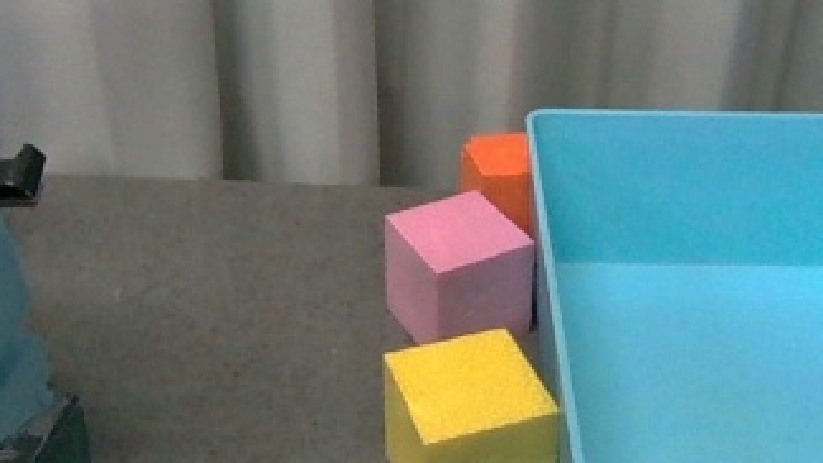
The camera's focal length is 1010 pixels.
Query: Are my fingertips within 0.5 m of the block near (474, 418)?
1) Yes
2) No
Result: 1
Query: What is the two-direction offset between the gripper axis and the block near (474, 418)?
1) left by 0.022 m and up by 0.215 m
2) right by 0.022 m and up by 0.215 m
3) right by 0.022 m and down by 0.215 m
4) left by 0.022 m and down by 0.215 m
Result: 3
